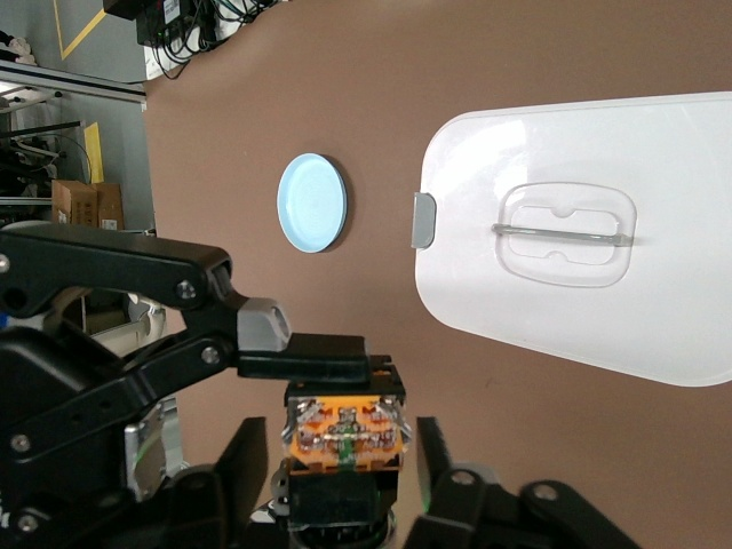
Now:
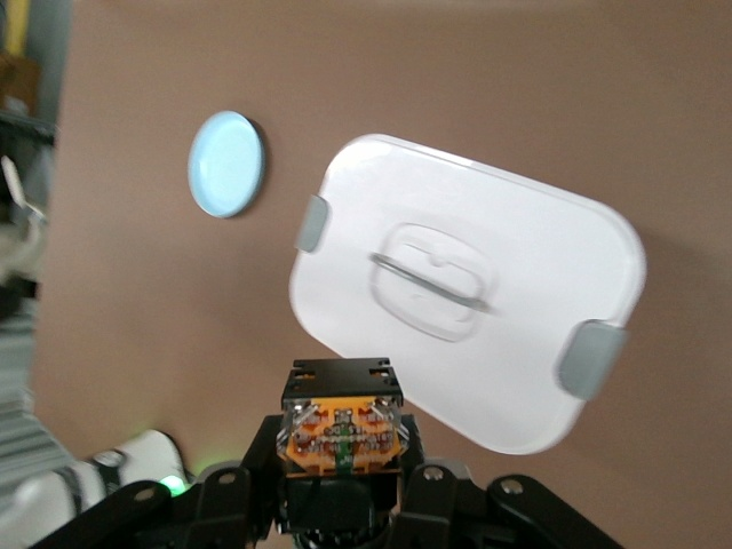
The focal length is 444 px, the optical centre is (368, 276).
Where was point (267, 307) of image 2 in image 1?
[386, 322]
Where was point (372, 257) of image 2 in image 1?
[492, 231]
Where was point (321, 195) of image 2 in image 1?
[423, 190]
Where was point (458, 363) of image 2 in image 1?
[617, 306]
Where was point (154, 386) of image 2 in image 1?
hidden
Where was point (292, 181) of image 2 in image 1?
[378, 197]
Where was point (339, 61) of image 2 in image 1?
[393, 73]
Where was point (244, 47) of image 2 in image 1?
[300, 94]
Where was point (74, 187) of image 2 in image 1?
hidden
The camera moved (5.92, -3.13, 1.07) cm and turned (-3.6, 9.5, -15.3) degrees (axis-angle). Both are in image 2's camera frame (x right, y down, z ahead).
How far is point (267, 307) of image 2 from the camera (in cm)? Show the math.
In image 1: (386, 322)
Lens distortion: small
With the camera's turn undone = (386, 322) rotated by (3.6, -9.5, 15.3) degrees = (304, 288)
Shift in x = 304 − 267 = 37 px
Pixels from centre = 304 − 368 = -64 px
Depth = (focal length × move right − pixels from centre × move ahead) / shift = (444 × 5.92 − (-64) × 1.07) / 37 = (2628.48 − (-68.48)) / 37 = 2696.96 / 37 = 72.9 cm
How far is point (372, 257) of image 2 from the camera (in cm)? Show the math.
In image 1: (492, 231)
Lens distortion: small
With the camera's turn undone = (492, 231) rotated by (3.6, -9.5, 15.3) degrees = (428, 229)
Shift in x = 428 − 372 = 56 px
Pixels from centre = 428 − 368 = 60 px
Depth = (focal length × move right − pixels from centre × move ahead) / shift = (444 × 5.92 − 60 × 1.07) / 56 = (2628.48 − 64.2) / 56 = 2564.28 / 56 = 45.8 cm
